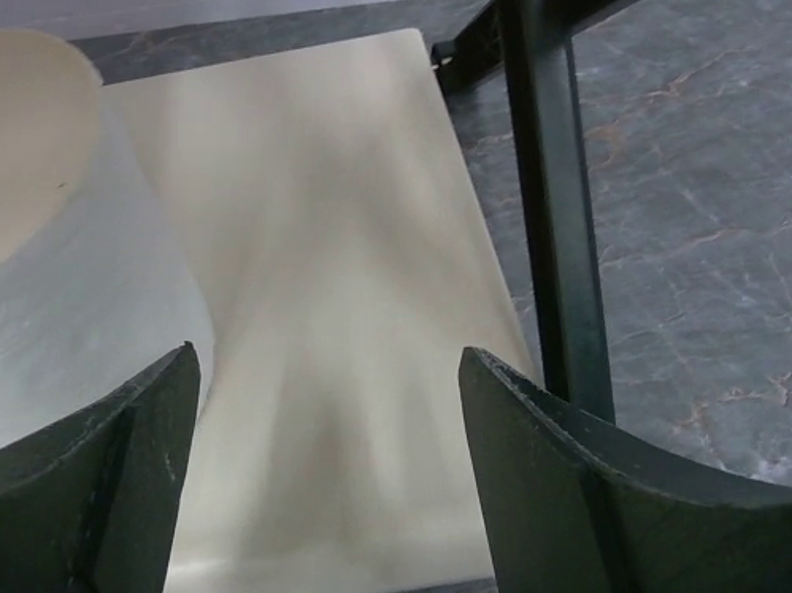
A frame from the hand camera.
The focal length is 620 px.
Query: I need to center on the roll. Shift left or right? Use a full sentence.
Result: For alignment with the roll, the direction of travel is left.
